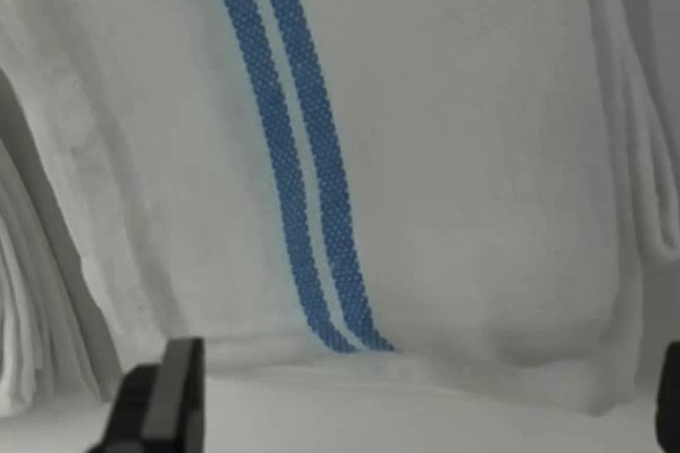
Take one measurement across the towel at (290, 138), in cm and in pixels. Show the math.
Actual size ≈ 17.5 cm
Opposite edges: (36, 138), (668, 138)
Size in pixels = 668 − 36 = 632 px
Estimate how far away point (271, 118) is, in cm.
21.8
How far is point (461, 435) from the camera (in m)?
0.257
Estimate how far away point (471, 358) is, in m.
0.200
